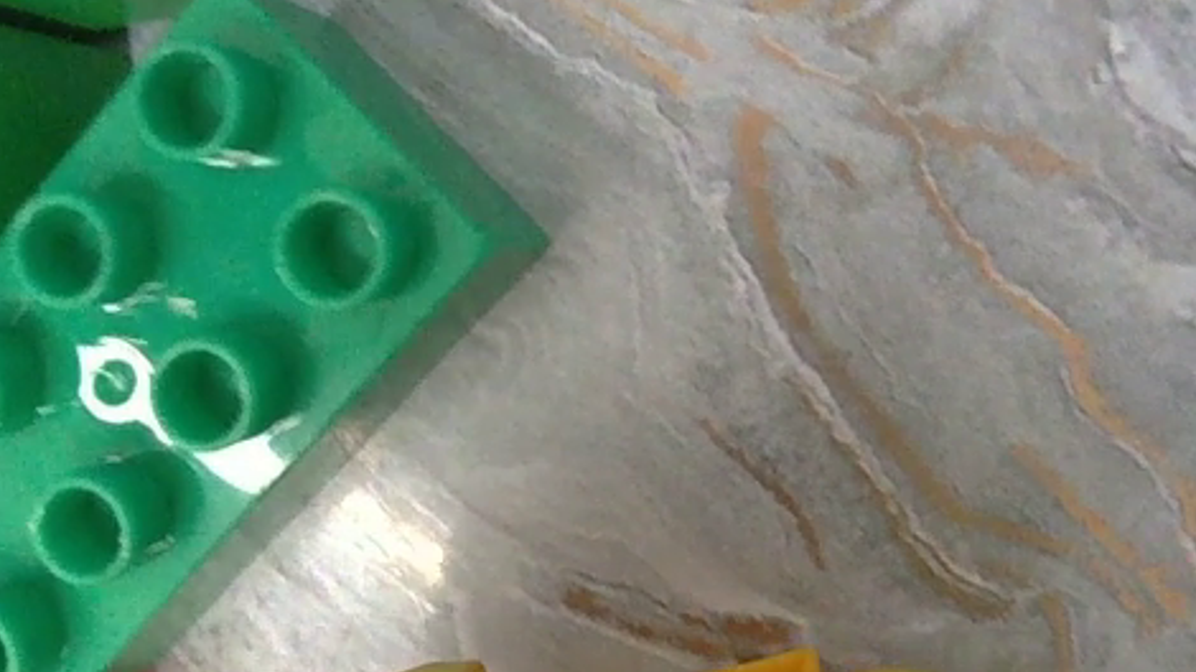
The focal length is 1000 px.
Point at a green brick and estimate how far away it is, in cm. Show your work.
Position in the image: (263, 243)
Opposite edges: (6, 232), (271, 485)
Apparent span = √((271 - 6)² + (485 - 232)²) = 366 px
Physical span ≈ 2.8 cm
Depth = focal length · physical span / apparent span = 1000 · 2.8 / 366 = 7.7 cm
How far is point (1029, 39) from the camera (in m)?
0.088
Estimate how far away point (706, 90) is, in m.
0.092
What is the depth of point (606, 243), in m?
0.095
